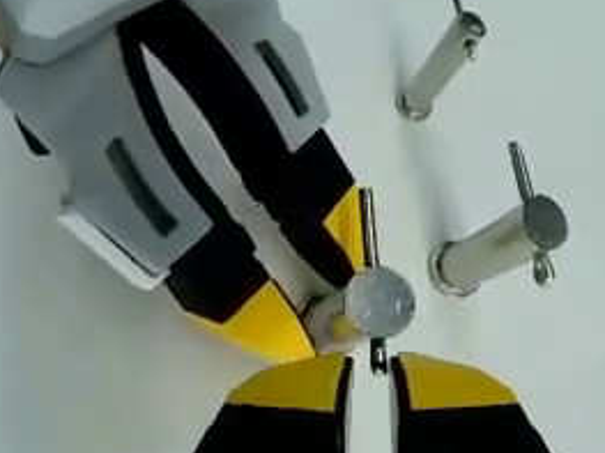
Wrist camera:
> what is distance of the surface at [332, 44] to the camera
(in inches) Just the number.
8.9
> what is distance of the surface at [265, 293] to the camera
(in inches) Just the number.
5.2
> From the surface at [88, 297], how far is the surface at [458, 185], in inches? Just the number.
6.5
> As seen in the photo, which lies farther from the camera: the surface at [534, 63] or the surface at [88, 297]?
surface at [534, 63]
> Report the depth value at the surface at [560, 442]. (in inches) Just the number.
7.2
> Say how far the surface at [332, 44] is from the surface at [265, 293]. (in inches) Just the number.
5.6
